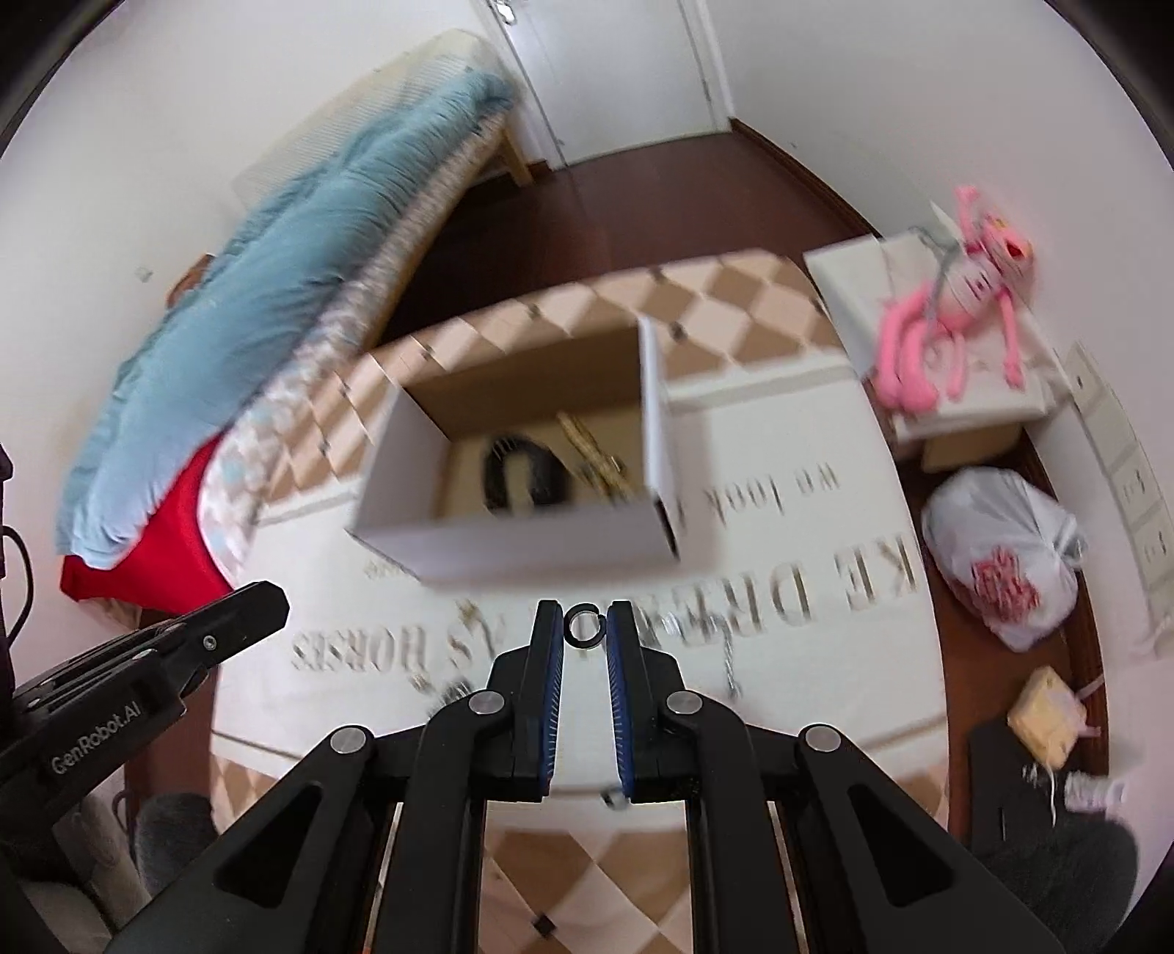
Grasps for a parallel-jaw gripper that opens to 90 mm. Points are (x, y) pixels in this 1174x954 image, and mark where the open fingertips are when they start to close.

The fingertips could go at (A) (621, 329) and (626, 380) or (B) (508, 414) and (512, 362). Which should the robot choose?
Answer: B

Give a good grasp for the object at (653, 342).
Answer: [[484, 586], [497, 510]]

